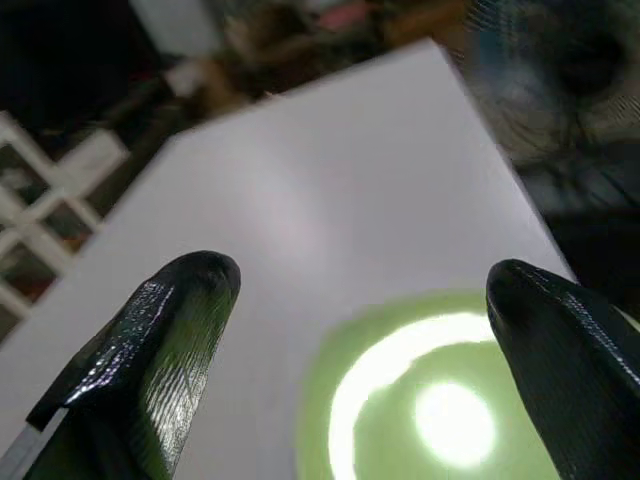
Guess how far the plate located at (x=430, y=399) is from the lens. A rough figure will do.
Approximately 27 cm.
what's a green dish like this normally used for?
it's normally used for serving or holding food.
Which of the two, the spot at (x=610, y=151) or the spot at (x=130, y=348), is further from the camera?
The spot at (x=610, y=151).
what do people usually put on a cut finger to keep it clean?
a sticking plaster or bandage
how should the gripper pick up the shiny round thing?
grip it gently by the rim and keep it level as you lift.
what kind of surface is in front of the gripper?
a plain white tabletop
